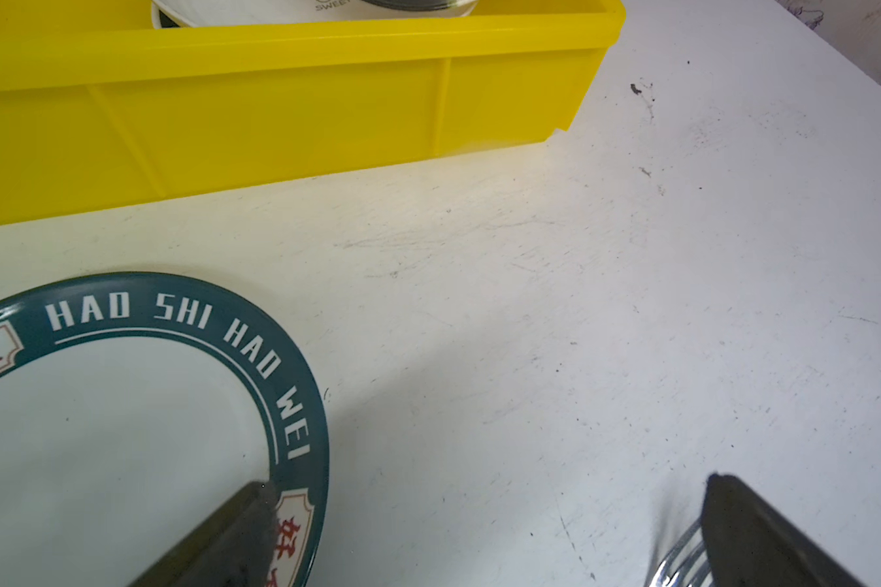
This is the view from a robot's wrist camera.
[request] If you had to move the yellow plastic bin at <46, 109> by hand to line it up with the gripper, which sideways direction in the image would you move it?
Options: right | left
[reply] right
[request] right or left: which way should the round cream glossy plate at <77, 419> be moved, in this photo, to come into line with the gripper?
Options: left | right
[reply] right
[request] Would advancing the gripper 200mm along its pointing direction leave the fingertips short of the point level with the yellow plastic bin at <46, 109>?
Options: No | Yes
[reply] No
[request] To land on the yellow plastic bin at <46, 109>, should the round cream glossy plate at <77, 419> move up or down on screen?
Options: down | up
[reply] up
